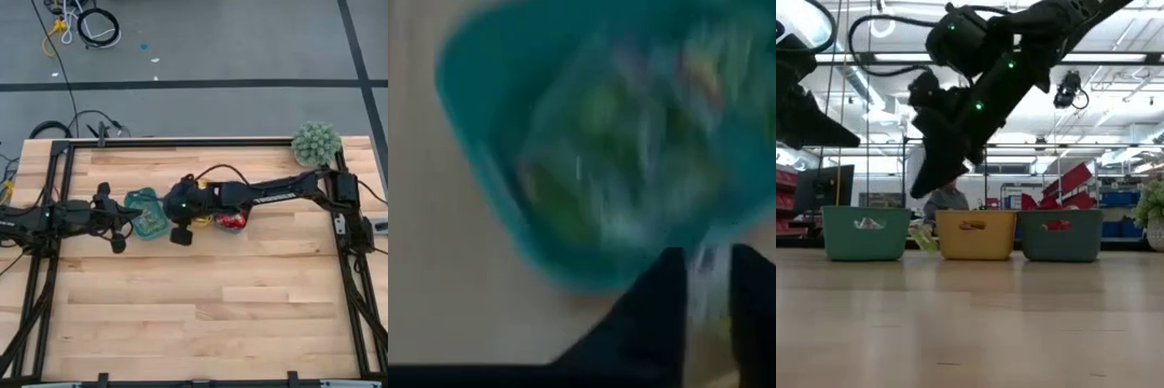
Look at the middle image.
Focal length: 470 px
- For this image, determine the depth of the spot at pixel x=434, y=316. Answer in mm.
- About 186 mm.
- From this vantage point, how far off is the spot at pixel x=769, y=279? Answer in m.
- About 0.081 m from the camera.
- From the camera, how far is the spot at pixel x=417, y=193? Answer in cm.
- The spot at pixel x=417, y=193 sits about 20.5 cm away.
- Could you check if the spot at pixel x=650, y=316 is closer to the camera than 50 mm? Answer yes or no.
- no
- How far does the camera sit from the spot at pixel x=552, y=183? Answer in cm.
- Roughly 17.4 cm from the viewpoint.
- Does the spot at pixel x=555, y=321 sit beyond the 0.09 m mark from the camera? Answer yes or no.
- yes
